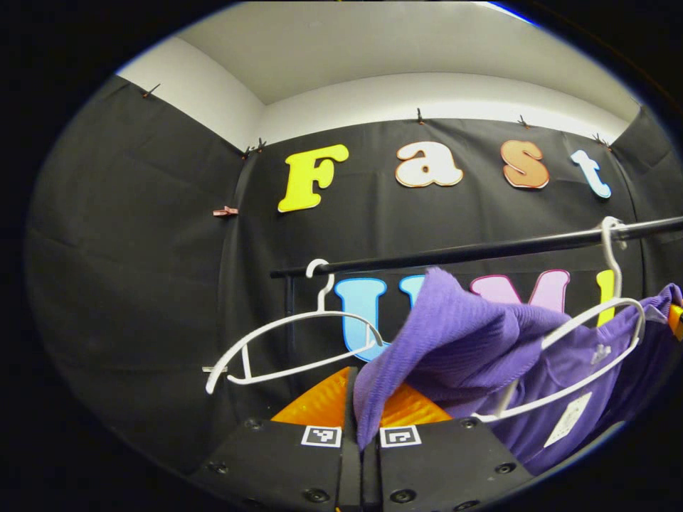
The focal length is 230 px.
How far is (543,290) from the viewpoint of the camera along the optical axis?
1.554ft

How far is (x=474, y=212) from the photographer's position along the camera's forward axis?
62.4 centimetres

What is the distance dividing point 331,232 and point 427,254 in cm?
52.9

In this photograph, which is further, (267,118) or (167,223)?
(267,118)

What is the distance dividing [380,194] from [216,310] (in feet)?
2.583

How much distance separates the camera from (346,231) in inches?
29.21

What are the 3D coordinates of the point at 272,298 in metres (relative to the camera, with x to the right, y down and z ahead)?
(-0.244, 0.167, 0.763)

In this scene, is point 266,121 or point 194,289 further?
point 266,121

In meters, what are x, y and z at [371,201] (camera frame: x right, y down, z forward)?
(0.099, -0.209, 0.741)

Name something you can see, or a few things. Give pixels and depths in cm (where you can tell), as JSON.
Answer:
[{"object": "white hanger", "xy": [571, 355]}, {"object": "black rail", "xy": [475, 249], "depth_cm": 21.2}]

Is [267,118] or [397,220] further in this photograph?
[267,118]

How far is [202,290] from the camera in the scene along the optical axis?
0.741m

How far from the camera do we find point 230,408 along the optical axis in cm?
66.8

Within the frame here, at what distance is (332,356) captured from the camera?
64.9cm

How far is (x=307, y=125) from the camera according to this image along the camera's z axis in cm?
117.5

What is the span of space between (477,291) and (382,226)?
371 mm

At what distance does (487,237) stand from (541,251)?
0.496m

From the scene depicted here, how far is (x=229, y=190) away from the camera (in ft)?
3.000
